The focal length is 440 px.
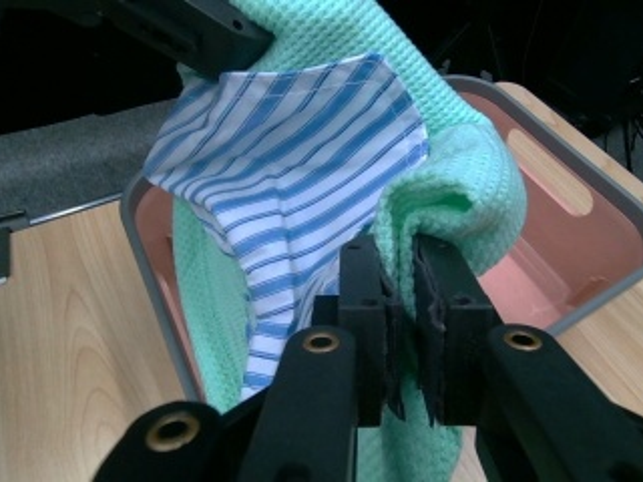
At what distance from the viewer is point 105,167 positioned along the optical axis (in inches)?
52.41

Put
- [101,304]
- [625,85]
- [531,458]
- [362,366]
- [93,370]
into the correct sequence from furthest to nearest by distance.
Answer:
[625,85], [101,304], [93,370], [362,366], [531,458]

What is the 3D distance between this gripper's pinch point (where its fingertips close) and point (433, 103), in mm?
49

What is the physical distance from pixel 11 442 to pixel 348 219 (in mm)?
253

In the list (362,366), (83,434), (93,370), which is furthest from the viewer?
(93,370)

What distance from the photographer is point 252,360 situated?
4.83 inches

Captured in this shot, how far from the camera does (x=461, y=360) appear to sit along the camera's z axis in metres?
0.073

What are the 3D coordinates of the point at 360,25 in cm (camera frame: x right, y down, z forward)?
(1.2, -6.5, 13.0)

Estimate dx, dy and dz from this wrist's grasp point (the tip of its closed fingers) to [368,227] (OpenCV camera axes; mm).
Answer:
(-6, -10, 5)

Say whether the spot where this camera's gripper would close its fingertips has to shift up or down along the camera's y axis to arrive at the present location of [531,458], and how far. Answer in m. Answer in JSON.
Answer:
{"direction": "down", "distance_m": 0.021}

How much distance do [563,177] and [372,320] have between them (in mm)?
273

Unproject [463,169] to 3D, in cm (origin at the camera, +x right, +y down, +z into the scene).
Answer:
(3.1, -1.6, 9.4)

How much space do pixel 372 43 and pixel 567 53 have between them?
1.456 meters

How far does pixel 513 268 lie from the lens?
1.050 ft

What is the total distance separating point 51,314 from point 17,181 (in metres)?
1.225

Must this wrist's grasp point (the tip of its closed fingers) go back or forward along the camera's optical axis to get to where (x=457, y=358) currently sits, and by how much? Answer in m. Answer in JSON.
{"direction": "back", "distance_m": 0.039}

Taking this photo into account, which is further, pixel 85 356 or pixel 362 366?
pixel 85 356

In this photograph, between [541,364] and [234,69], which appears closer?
[541,364]

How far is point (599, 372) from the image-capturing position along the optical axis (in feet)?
0.908

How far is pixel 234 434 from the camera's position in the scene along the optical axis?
0.203ft

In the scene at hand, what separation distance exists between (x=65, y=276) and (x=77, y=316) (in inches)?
1.42

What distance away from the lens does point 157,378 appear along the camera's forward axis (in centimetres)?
27.6

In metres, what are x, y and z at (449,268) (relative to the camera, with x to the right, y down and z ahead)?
(0.025, 0.005, 0.083)

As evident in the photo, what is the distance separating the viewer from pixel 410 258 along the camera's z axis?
9.5 cm

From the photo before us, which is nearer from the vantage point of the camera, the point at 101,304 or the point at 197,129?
the point at 197,129

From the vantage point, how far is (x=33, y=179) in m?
1.308

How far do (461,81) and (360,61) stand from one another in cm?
22.4
